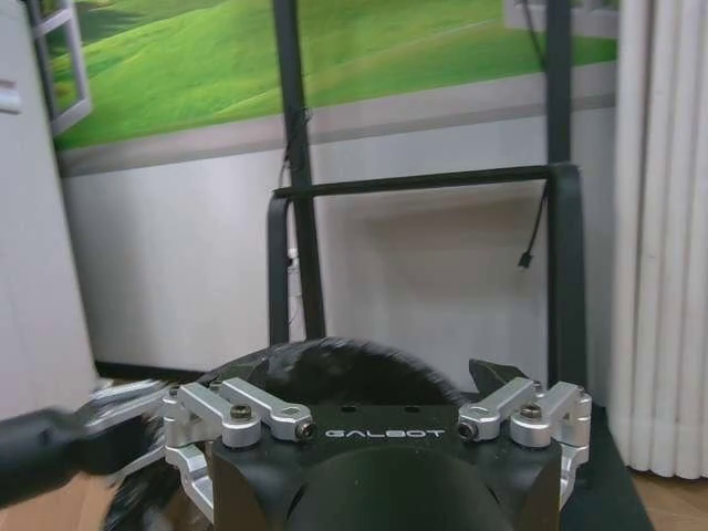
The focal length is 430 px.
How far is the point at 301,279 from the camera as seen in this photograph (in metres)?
1.000

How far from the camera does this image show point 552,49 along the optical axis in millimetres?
758

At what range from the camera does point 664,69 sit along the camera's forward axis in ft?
2.253

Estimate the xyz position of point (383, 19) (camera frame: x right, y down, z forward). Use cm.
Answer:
(7.8, -55.6, 96.1)

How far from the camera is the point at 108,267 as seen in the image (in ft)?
4.615

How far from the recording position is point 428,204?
100.5 centimetres

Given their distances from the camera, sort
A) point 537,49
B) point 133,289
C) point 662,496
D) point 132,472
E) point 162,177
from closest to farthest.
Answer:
point 132,472 → point 662,496 → point 537,49 → point 162,177 → point 133,289

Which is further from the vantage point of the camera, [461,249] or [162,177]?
[162,177]

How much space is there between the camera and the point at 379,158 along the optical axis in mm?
1026

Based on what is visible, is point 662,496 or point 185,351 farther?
point 185,351

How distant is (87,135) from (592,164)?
1388mm

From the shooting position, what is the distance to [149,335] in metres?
1.404

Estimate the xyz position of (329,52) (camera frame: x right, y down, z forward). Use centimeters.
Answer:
(-4.5, -50.9, 101.8)

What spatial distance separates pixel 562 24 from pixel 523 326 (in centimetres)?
60.5

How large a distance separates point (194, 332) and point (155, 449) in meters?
1.136

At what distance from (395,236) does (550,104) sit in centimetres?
42.8

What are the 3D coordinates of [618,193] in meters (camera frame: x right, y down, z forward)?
(0.471, -0.131, 0.749)

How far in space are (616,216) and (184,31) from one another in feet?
3.684

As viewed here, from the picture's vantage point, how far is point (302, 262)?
989 mm

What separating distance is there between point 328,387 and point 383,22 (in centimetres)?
91.1

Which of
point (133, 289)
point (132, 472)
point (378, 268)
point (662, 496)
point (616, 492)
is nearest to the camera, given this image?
point (132, 472)

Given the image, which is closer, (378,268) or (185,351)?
(378,268)

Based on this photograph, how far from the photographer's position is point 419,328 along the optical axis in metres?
1.070
